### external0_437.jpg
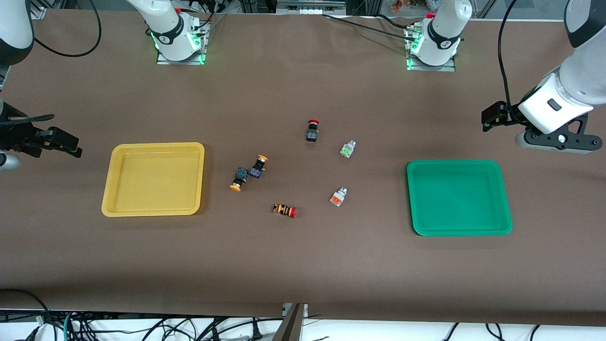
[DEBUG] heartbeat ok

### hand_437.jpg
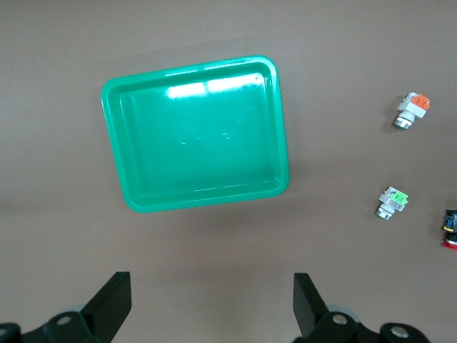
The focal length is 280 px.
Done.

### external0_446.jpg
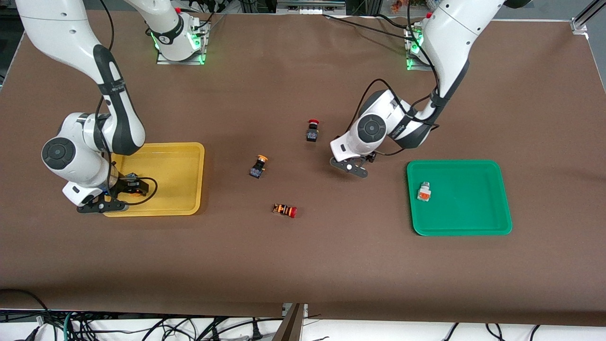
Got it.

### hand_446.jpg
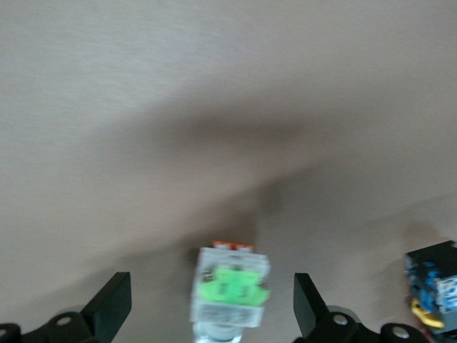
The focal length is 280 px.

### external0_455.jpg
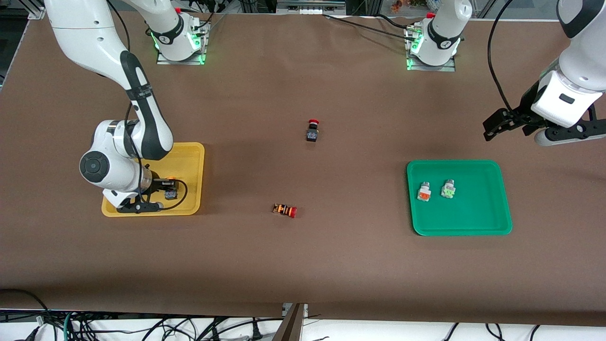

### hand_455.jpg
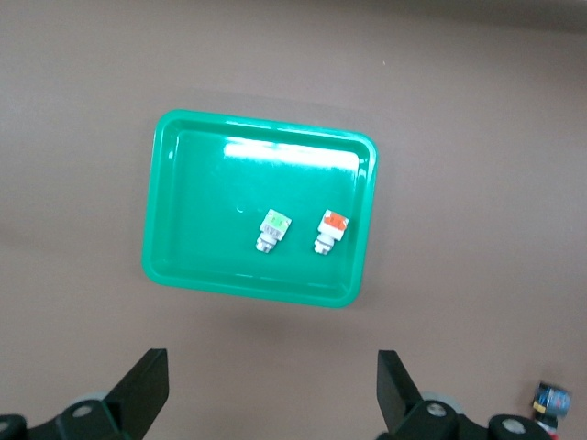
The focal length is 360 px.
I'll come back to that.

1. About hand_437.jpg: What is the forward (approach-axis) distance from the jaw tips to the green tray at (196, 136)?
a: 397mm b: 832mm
a: 397mm
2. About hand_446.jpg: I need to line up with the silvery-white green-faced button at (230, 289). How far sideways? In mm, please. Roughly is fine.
10mm to the right.
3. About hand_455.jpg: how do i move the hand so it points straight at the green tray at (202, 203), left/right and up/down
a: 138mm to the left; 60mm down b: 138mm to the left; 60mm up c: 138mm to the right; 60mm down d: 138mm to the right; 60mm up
b: 138mm to the left; 60mm up
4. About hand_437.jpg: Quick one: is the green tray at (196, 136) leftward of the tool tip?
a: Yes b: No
a: Yes
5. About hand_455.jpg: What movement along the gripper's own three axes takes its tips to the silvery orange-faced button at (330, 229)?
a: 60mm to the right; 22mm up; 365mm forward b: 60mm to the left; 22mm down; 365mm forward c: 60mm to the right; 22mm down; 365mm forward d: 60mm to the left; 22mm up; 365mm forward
a: 60mm to the right; 22mm up; 365mm forward
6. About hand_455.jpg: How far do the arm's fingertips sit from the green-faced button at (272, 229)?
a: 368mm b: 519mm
a: 368mm
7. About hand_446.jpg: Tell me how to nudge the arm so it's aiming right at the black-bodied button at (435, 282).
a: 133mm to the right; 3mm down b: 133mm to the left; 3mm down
a: 133mm to the right; 3mm down
